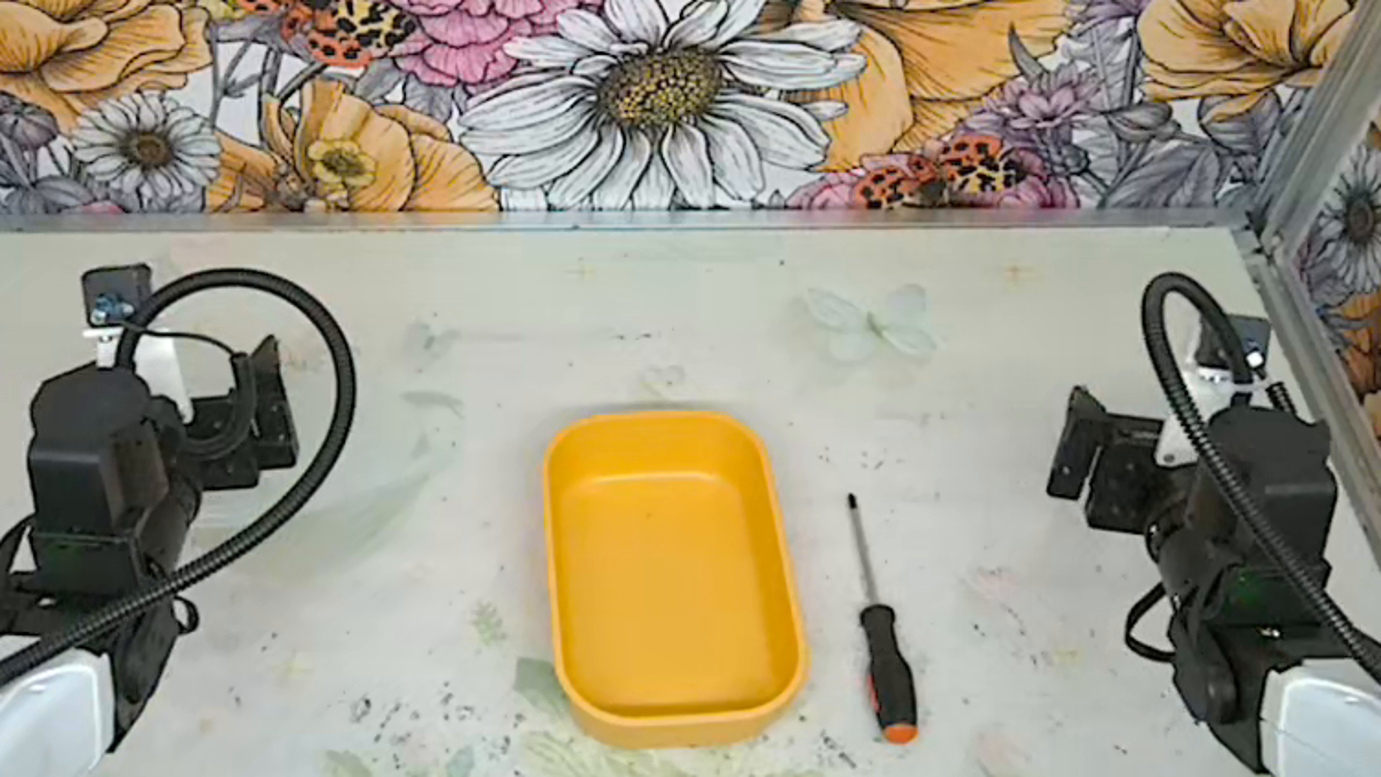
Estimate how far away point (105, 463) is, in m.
0.650
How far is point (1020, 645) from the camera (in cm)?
98.1
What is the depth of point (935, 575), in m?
1.016
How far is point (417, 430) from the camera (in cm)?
110.0
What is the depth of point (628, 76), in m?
1.164
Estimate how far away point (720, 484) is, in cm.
104.9
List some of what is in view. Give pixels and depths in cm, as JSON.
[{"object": "black orange-tipped screwdriver", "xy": [895, 702], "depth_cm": 92.4}, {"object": "yellow plastic bin", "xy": [676, 616], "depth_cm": 97.8}]
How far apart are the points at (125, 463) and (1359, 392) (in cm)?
102.1
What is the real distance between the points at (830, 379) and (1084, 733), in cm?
32.8
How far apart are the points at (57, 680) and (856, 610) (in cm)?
57.8
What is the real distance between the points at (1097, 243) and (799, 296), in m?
0.286
